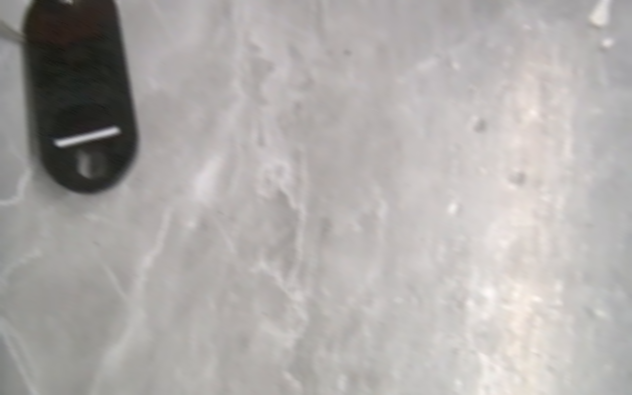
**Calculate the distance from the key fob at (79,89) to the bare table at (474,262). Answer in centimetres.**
9 cm

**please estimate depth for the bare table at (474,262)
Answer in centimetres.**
11 cm

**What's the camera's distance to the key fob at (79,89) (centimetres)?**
10 cm

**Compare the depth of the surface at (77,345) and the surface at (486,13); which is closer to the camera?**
The surface at (77,345)

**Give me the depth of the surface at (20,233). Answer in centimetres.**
10 cm

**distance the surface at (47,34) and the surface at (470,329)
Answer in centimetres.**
11 cm

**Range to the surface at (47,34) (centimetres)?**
10 cm

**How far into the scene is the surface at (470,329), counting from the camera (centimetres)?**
11 cm

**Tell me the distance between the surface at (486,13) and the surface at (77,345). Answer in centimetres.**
12 cm

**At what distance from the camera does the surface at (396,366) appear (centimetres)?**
11 cm

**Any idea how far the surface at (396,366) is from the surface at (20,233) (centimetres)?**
9 cm

